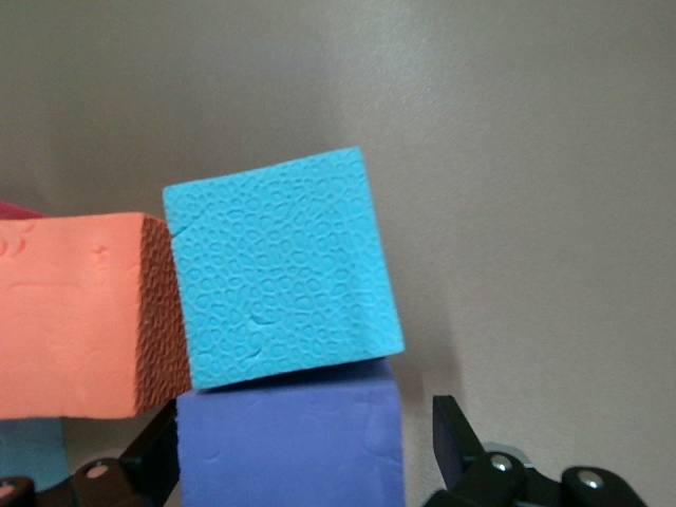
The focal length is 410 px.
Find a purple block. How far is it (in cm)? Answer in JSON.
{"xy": [311, 437], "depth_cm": 10.9}
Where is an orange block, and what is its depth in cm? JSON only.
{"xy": [92, 335], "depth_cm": 11.5}
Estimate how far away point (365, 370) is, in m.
0.121
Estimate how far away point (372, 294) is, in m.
0.112
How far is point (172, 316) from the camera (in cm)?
13.5
